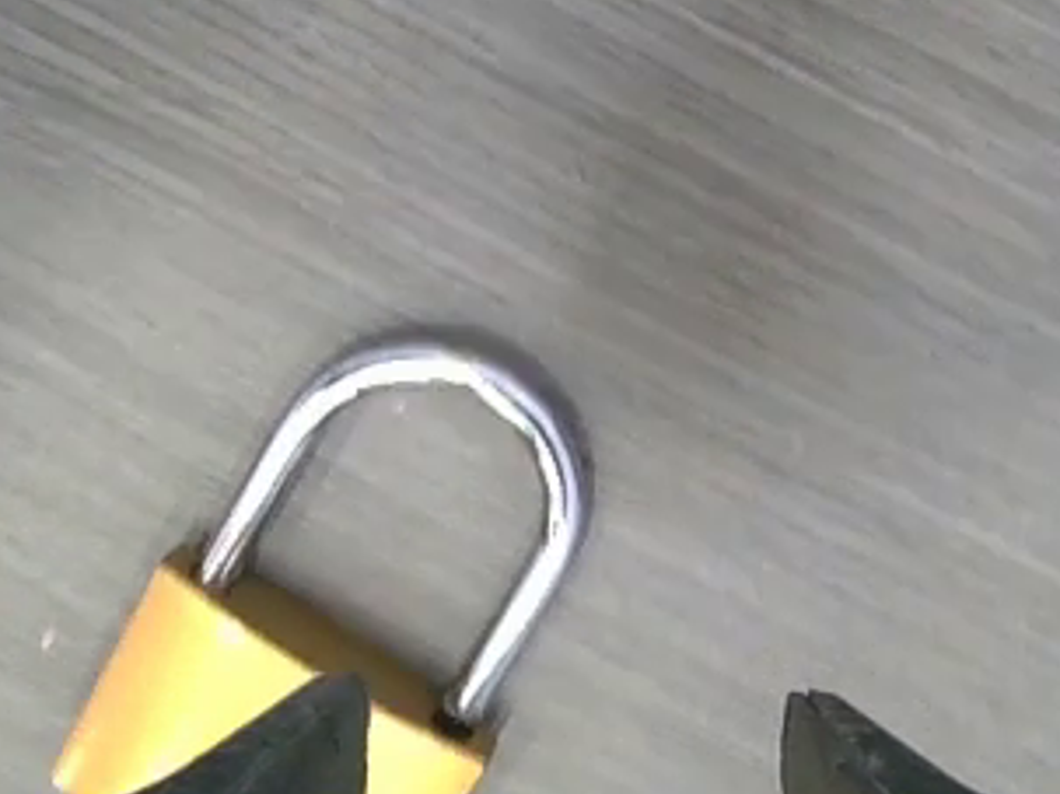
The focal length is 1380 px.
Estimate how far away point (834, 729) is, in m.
0.116
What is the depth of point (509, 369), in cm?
23.8
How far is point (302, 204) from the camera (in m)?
0.230
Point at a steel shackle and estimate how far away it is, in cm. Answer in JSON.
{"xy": [397, 362], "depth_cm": 23.9}
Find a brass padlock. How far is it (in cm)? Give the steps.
Pixel: (218, 648)
Edge pixels: (214, 536), (490, 702)
Size in the image = √((490 − 214)² + (702 − 536)²) = 322 px
True size ≈ 6.2 cm
Depth = focal length × true size ÷ size in the image = 1380 × 6.2 ÷ 322 = 26.6 cm
